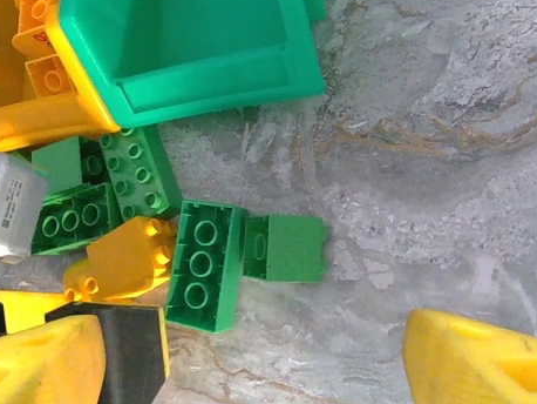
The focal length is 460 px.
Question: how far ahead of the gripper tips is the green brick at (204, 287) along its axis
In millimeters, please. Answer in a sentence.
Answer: The fingertips would draw even with the green brick at (204, 287) after a forward move of 114 mm.

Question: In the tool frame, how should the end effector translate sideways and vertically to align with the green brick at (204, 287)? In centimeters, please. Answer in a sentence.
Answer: To line the gripper up with the green brick at (204, 287) in its own frame, it should move 2.3 cm to the left and 8.5 cm down.

